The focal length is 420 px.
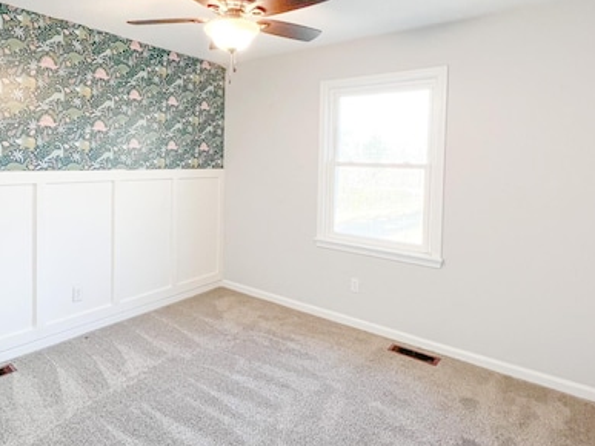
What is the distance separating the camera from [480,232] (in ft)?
10.7

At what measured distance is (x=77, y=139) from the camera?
10.3 feet

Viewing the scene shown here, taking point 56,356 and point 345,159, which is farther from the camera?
point 345,159

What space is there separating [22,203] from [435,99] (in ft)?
10.4

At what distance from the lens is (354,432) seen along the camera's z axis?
2485 millimetres

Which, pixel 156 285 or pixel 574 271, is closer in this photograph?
pixel 574 271

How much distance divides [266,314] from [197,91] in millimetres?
2300

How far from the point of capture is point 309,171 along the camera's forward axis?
4.00 meters

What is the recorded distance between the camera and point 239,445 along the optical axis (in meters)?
2.28

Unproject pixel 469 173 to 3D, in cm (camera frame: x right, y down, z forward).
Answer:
(123, -39, 325)

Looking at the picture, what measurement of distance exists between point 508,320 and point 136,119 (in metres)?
3.30

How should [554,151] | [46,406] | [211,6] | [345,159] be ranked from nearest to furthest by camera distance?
[211,6]
[46,406]
[554,151]
[345,159]

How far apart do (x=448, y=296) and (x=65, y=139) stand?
3.17m

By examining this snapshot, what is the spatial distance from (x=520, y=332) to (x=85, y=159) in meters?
3.44

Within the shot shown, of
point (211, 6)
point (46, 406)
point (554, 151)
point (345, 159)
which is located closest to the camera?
point (211, 6)

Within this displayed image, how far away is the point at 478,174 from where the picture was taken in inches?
126

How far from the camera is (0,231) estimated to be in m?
2.75

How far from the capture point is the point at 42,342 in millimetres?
3088

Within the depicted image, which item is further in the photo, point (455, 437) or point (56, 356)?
point (56, 356)

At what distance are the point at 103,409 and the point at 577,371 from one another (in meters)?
2.92

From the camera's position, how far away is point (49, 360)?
291 centimetres

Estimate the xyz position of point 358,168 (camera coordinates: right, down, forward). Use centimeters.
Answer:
(52, -50, 381)

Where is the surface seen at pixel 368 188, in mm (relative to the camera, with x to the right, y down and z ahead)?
(590, -324, 3786)
